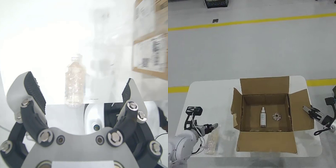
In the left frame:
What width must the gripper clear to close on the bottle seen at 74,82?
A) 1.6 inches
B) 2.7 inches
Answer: B)
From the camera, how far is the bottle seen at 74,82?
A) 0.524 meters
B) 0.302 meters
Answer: B)
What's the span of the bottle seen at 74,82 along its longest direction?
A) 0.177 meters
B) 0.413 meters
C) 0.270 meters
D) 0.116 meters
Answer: A)
